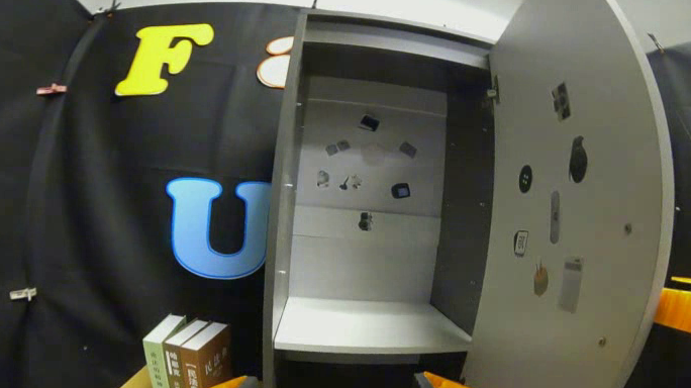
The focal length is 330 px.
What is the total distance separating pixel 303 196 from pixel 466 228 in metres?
0.39

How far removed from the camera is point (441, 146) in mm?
813

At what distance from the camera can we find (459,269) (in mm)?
632

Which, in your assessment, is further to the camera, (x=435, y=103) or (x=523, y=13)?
(x=435, y=103)

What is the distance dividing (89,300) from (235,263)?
508 mm

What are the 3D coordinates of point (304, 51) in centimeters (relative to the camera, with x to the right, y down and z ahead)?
(-7.7, -32.3, 58.0)

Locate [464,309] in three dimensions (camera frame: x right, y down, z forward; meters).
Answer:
(0.237, 0.251, 0.565)

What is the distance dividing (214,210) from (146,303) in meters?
0.38

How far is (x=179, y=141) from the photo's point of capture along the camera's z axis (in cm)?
80.9

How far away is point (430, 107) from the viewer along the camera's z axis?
2.698 feet

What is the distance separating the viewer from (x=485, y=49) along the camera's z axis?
1.847 ft

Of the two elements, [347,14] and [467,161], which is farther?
[467,161]

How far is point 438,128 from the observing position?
32.19 inches

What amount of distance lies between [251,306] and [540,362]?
76.2 centimetres

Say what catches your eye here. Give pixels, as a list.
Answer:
- grey cabinet [286,193]

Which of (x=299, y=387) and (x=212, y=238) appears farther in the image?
(x=212, y=238)

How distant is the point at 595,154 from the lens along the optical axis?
0.913 feet

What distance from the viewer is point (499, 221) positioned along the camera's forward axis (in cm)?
48.4
